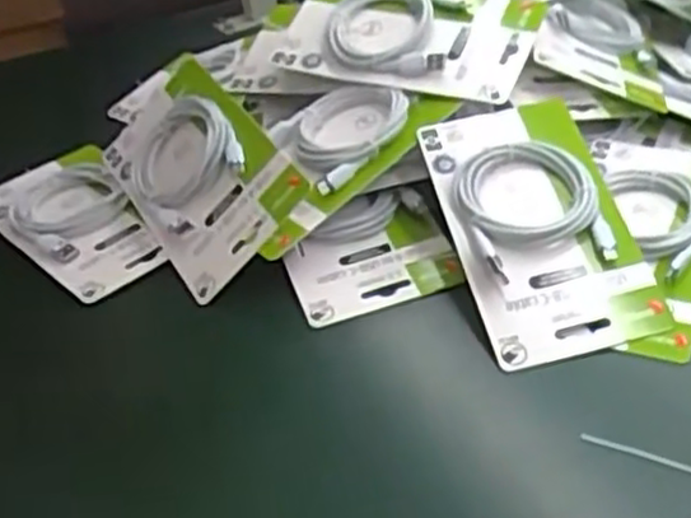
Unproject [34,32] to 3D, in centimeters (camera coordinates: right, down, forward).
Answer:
(-52.6, -38.7, 153.2)

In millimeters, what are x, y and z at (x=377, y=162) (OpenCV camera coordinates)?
(20, -61, 553)

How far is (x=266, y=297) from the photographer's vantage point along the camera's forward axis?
0.55 metres

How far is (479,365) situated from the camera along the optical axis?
2.327 feet

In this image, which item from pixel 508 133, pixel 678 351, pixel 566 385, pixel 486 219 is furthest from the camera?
pixel 566 385

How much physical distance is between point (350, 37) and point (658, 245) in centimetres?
26.6

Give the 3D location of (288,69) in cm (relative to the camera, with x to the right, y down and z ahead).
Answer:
(-4.1, -13.7, 63.3)

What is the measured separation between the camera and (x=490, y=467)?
2.398 feet

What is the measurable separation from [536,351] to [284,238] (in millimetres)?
170

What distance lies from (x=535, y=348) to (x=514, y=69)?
20.9cm

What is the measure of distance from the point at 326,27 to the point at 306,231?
175 mm

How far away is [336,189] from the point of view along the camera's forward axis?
1.800 feet

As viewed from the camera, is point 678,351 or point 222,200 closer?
point 678,351

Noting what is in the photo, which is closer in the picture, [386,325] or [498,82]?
[498,82]

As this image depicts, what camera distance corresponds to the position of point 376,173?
0.56 metres

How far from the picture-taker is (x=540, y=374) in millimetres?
705

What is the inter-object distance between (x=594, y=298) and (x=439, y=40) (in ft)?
0.76

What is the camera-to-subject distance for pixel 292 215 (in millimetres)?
548

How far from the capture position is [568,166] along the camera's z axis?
0.52 metres

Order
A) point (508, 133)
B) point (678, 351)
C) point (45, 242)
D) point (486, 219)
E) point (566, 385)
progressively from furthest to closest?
point (566, 385)
point (45, 242)
point (508, 133)
point (486, 219)
point (678, 351)

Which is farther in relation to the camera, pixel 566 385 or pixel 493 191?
pixel 566 385

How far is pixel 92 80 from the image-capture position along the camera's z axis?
39.35 inches

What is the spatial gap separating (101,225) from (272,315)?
0.522 feet
